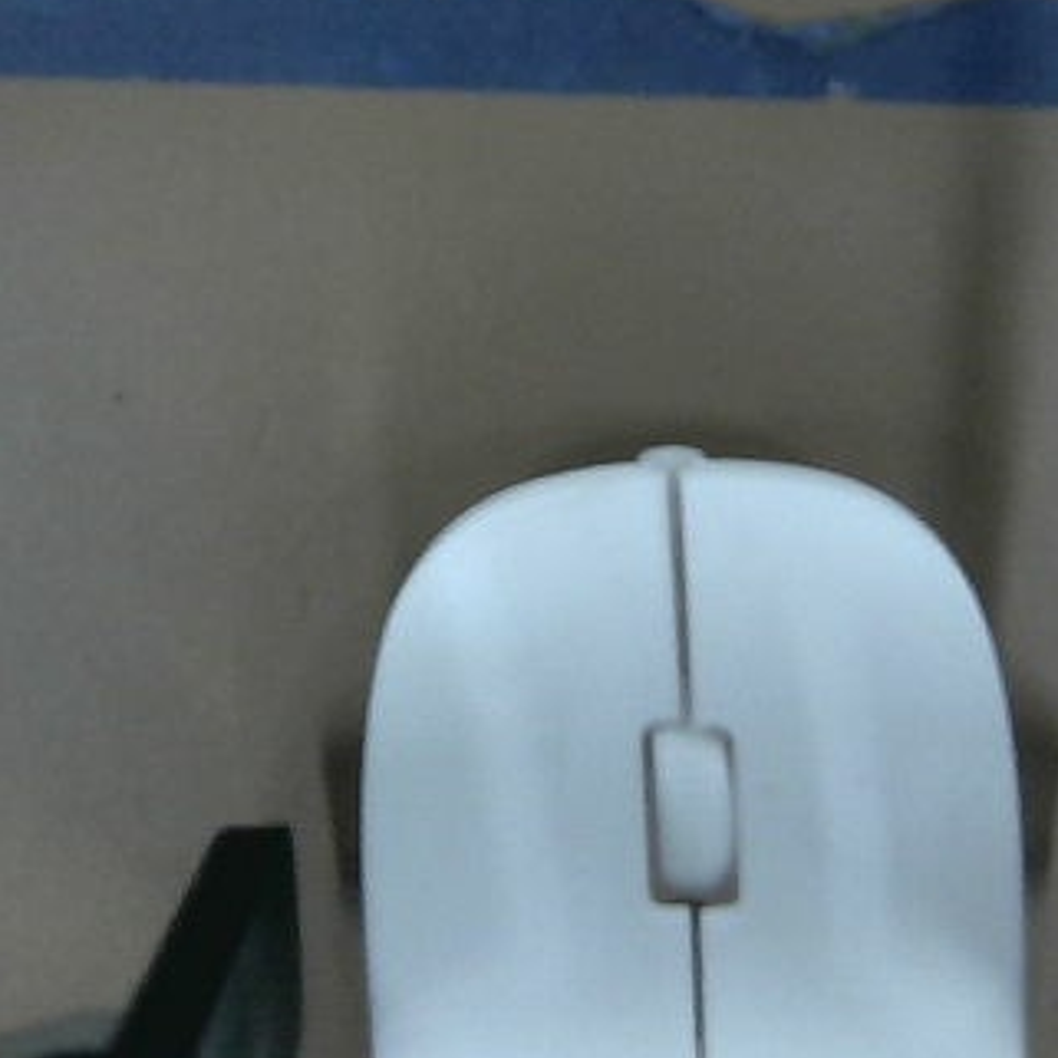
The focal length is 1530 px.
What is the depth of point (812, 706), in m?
0.129
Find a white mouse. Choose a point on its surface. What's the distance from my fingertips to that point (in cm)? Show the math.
Where the fingertips would meet: pixel (689, 871), depth ~ 16.0 cm
White mouse: pixel (690, 772), depth ~ 12.9 cm
Forward = object depth - fingertip depth = 12.9 - 16.0 = -3.1 cm
Right of the fingertips ~ -0.2 cm
Down from the fingertips ~ -1.9 cm
Straight-line distance = sqrt(forward**2 + right**2 + down**2) = sqrt((-3.1)**2 + (-0.2)**2 + (-1.9)**2) = 3.6 cm
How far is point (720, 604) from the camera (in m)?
0.130
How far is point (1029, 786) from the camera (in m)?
0.153
